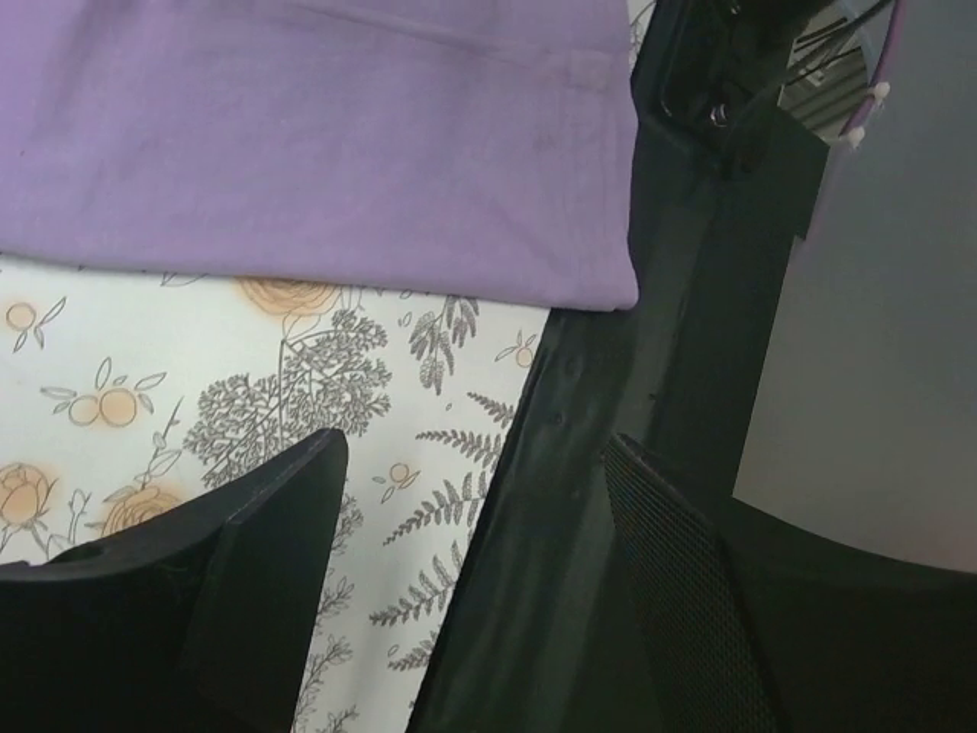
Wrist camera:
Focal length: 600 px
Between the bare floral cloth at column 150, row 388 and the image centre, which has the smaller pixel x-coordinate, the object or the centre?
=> The object.
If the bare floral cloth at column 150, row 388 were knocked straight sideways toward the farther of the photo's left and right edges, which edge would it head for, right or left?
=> Right.
